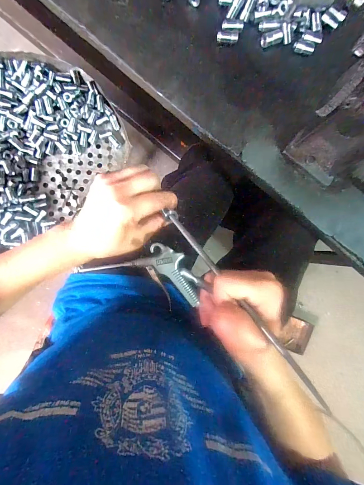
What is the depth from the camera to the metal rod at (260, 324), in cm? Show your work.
Edges: (167, 210), (329, 408)
Actual size parallel to the image plane: about 22.4 cm
Size in pixels = sqrt((329 - 167)^2 + (408 - 210)^2) = 256 px
Focal length: about 260 px
Distance = focal length * actual size / size in pixels = 260 * 22.4 / 256 = 22.8 cm
